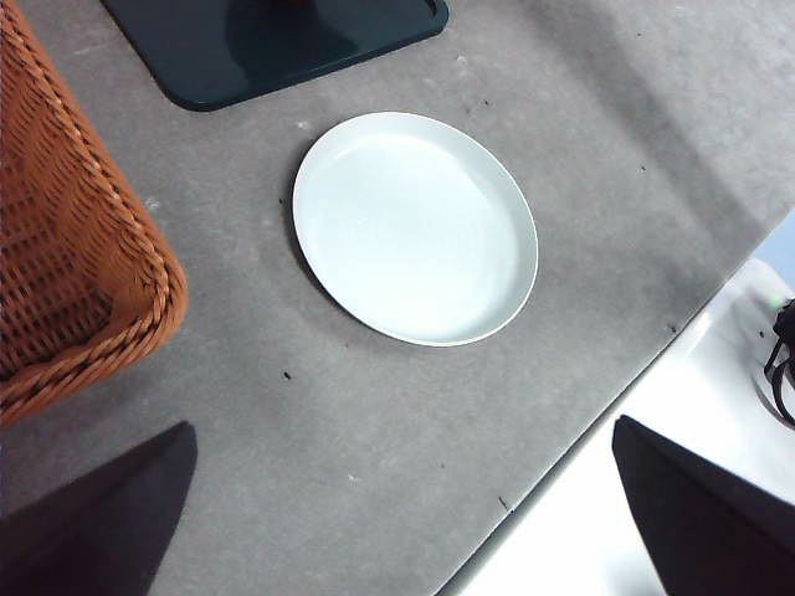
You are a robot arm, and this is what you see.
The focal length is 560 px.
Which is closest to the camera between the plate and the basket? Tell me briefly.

It's the basket.

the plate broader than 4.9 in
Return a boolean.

true

